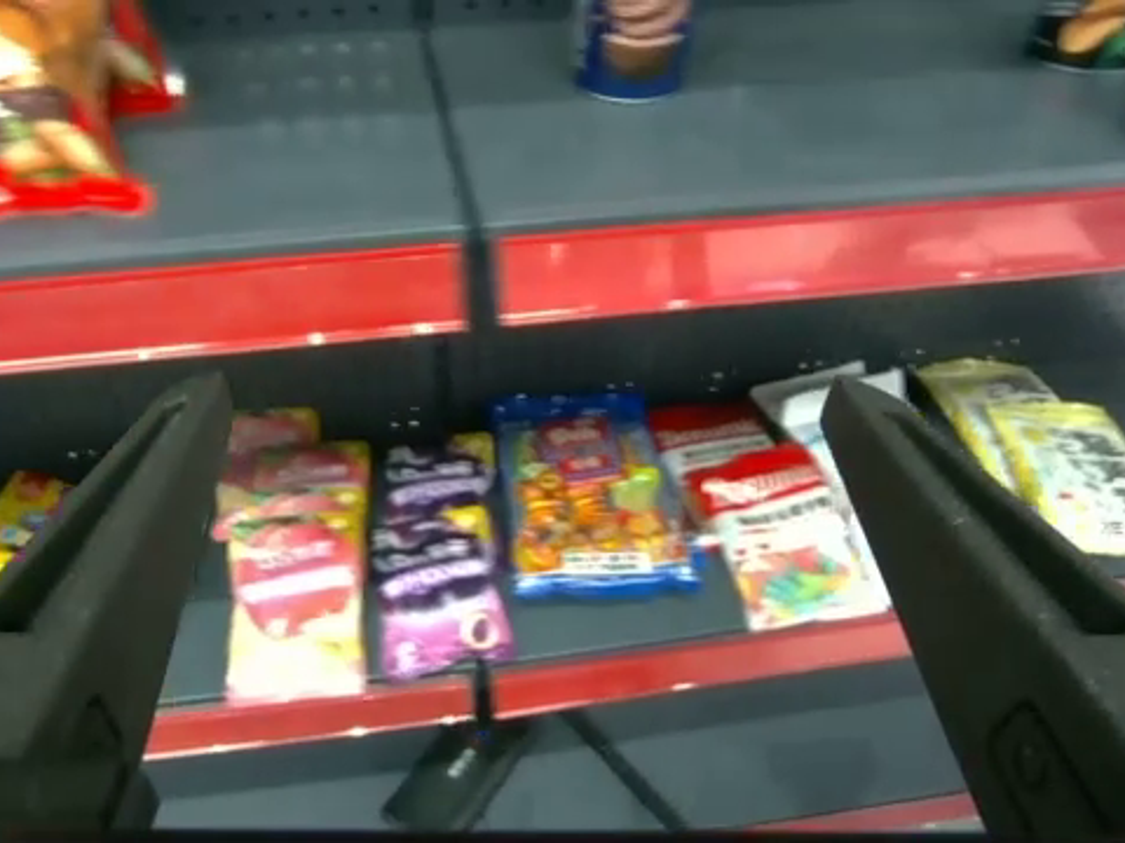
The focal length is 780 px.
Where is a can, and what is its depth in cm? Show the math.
Position in the image: (645, 73)
Opposite edges: (577, 51), (685, 51)
Size in pixels = 685 − 577 = 108 px
Actual size ≈ 6.1 cm
Depth = focal length × actual size ÷ size in pixels = 780 × 6.1 ÷ 108 = 44.1 cm
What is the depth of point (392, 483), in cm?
74.8
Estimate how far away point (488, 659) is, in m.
0.624
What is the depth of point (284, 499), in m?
0.718
